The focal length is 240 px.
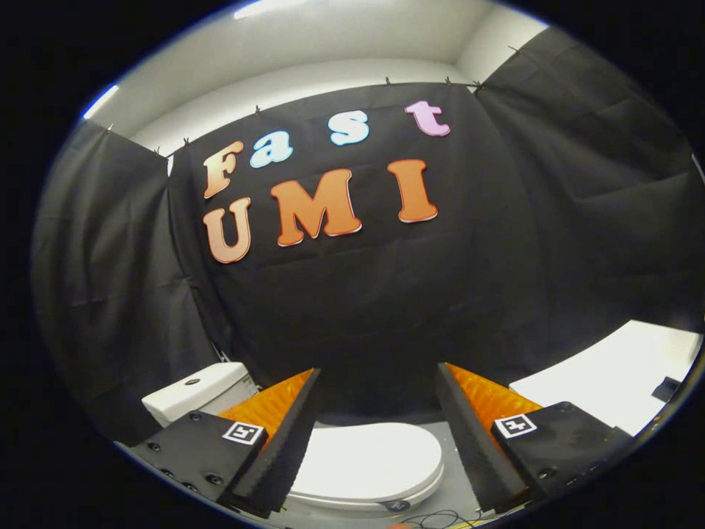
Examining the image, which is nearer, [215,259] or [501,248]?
[501,248]

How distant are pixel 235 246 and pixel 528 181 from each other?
1508mm

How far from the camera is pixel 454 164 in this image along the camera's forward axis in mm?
997

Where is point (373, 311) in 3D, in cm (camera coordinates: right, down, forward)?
(8.9, 23.6, 102.4)

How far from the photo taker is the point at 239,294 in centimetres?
114.3

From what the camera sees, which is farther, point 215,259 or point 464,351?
point 215,259

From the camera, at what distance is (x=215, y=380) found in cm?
47.9

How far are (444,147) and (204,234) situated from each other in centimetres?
138.9

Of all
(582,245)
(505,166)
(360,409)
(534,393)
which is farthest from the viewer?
(360,409)

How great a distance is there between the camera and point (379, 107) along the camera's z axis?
1071 millimetres

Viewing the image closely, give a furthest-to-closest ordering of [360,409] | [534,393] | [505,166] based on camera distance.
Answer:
1. [360,409]
2. [505,166]
3. [534,393]

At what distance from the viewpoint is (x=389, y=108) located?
3.485 ft

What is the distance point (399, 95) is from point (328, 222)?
39.85 inches

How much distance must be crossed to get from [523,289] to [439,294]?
412 millimetres

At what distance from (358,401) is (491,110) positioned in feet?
6.572

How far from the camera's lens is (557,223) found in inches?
31.64

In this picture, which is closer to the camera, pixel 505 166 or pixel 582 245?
pixel 582 245

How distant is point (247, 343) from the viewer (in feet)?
3.771

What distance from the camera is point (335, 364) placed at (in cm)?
106.7

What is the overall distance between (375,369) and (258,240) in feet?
2.939

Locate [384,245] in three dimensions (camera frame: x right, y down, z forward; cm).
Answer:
(13.6, -9.3, 102.3)

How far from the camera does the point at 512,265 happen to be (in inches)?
35.90

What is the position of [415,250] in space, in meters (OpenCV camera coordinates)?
(0.267, -0.072, 1.002)
